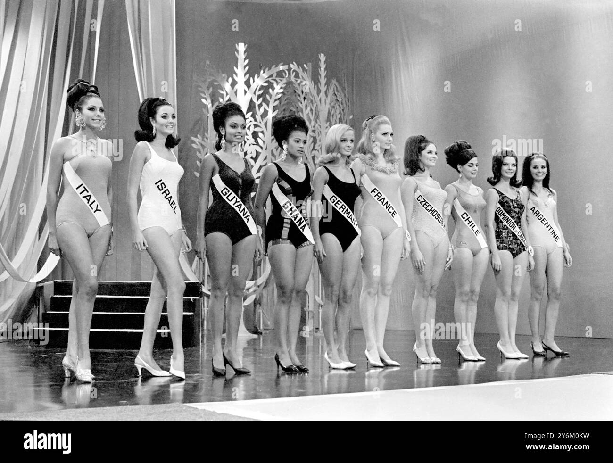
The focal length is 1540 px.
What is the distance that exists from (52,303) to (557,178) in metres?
5.39

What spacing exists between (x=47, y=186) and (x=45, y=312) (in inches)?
184

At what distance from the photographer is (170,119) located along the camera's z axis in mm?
8250

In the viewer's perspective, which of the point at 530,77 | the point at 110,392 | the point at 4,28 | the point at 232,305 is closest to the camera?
the point at 110,392

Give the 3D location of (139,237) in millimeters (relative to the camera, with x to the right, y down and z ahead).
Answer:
(-851, 30, 7848)

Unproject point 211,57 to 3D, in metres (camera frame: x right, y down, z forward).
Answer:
(-0.98, -1.80, 15.85)

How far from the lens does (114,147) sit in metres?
14.4

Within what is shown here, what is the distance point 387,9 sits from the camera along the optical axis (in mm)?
16547

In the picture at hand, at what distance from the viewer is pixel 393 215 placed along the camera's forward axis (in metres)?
9.21

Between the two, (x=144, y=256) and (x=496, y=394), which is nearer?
(x=496, y=394)

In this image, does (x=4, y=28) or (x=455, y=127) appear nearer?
(x=4, y=28)

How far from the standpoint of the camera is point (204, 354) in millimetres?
10680

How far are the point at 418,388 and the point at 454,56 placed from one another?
913cm

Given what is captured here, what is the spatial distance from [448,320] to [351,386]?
8.67 m

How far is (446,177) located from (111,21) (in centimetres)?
382

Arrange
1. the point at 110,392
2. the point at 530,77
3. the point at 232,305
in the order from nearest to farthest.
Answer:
the point at 110,392
the point at 232,305
the point at 530,77

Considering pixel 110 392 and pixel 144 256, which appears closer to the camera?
pixel 110 392

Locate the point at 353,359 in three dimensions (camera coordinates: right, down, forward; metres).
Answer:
(0.31, 0.86, 10.27)

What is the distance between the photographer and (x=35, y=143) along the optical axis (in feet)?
42.7

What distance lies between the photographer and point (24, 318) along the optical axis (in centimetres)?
1384

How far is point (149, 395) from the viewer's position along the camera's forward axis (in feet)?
22.3

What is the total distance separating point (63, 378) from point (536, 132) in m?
8.38
